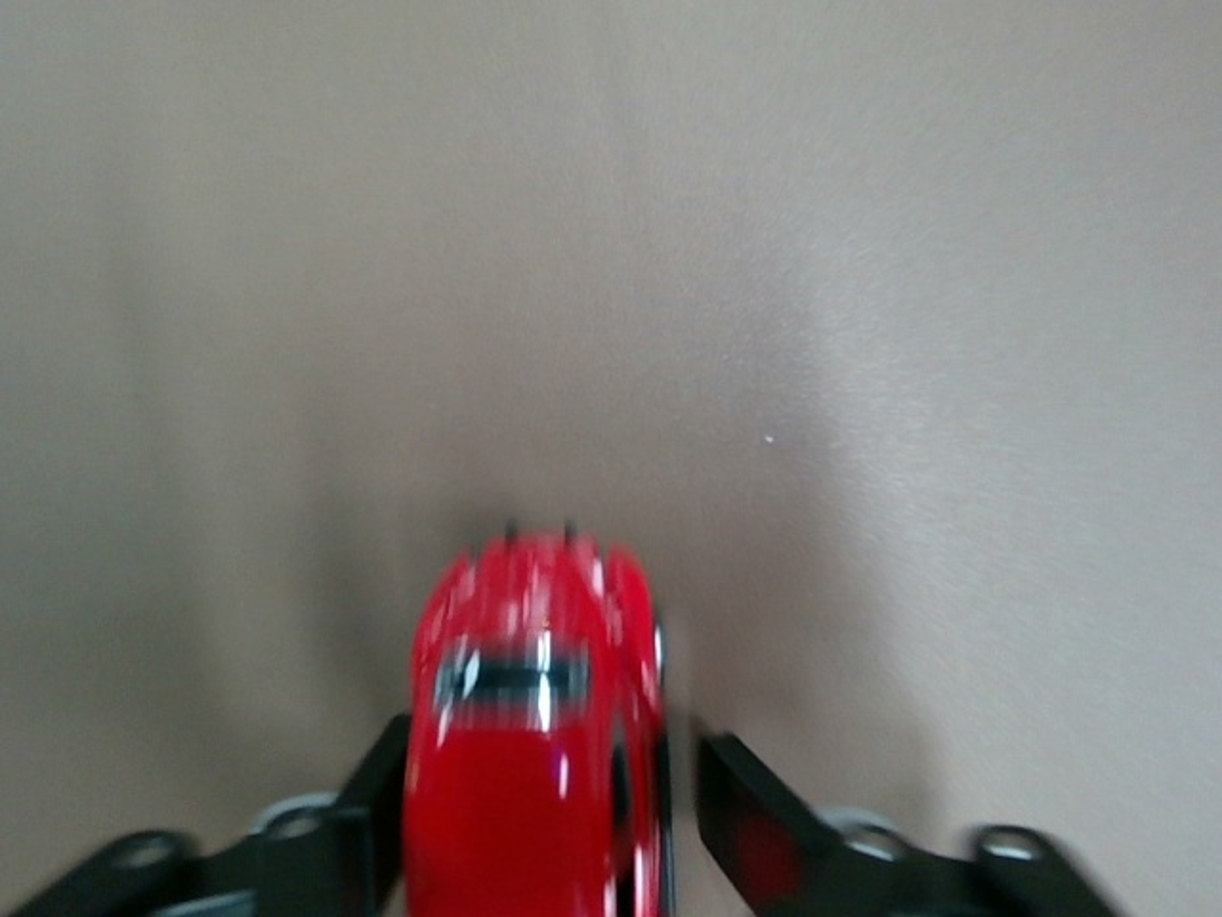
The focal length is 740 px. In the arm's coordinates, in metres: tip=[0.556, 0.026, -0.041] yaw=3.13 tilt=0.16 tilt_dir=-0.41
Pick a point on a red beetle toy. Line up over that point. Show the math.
Red beetle toy: at (537, 788)
Spot straight below the gripper: (570, 746)
Gap right in the image ≈ 0.007 m, ignoring height (the point only appears left of the landing spot because of the viewpoint)
Gap up in the image ≈ 0.017 m, ignoring height (the point only appears below the landing spot because of the viewpoint)
Image right, in the arm's axes = (cos(yaw), sin(yaw)) = (cos(3.13), sin(3.13)) = (-1.000, 0.012)
Image up, in the arm's axes = (-sin(yaw), cos(yaw)) = (-0.012, -1.000)
Move = gap right · image right + gap up · image up = 0.007 · (-1.000, 0.012) + 0.017 · (-0.012, -1.000) = (-0.007, -0.017) m
New position = tip + move = (0.556, 0.026) + (-0.007, -0.017) = (0.549, 0.009) m
Distance to move = √((-0.007)² + (-0.017)²) = 0.018 m
Lined up already (within 0.02 m)? 0.018 < 0.02, so yes
